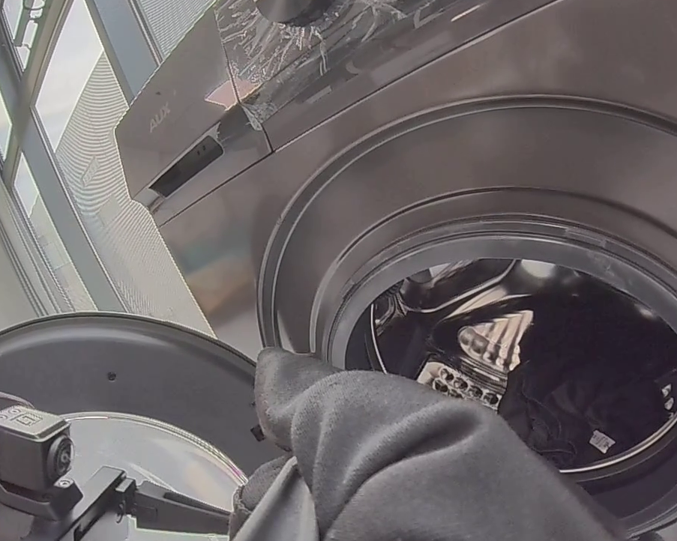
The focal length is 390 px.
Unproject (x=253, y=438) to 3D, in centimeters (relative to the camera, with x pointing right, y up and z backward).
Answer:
(-8.0, -16.1, -34.9)

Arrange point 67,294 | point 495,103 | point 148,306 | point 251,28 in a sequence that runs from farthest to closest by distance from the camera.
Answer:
point 67,294 → point 148,306 → point 251,28 → point 495,103

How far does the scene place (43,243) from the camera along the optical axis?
2.90 metres

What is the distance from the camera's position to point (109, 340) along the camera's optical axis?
11.89 inches

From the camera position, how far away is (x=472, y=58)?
171 millimetres

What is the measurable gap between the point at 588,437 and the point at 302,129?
456 mm

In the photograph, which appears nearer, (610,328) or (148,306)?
(610,328)

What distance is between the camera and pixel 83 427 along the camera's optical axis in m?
0.29

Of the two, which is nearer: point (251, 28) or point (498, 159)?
point (498, 159)

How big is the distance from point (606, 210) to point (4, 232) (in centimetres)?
403.8

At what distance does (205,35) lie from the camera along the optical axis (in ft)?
0.83

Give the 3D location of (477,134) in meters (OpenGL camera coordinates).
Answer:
(0.074, 0.071, -0.192)

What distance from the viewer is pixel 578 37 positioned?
14.1cm

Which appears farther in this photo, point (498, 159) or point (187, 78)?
point (187, 78)

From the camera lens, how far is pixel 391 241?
0.848 ft

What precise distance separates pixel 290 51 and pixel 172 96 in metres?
0.14

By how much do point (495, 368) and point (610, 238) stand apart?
0.44 metres

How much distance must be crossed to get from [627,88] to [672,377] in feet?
1.40

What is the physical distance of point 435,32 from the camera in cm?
17.1

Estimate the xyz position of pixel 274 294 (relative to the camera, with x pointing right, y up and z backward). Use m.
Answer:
(-0.057, -0.021, -0.344)

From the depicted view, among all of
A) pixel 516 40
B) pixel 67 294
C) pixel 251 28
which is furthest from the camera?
pixel 67 294

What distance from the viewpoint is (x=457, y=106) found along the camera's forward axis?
18.8 cm

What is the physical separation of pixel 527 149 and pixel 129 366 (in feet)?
1.11
